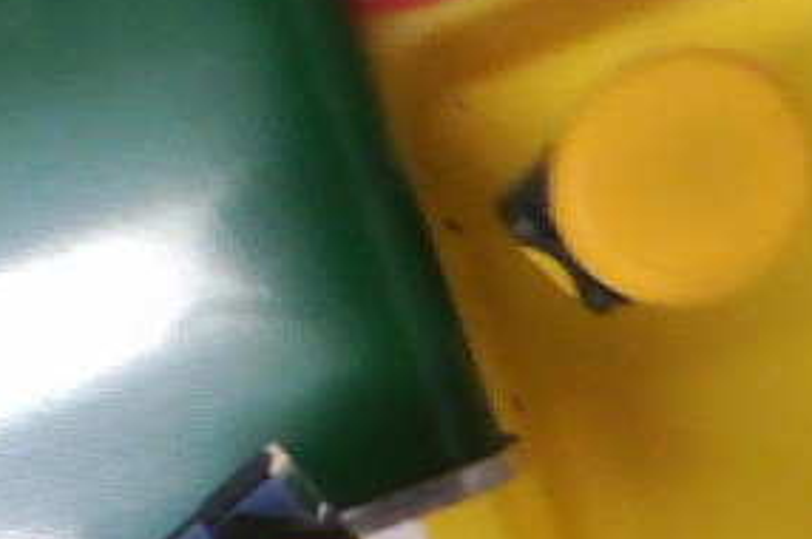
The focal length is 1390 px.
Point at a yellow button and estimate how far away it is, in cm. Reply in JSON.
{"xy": [679, 165], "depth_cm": 19.3}
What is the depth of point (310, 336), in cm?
20.3
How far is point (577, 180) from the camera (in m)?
0.19
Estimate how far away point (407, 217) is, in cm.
20.6
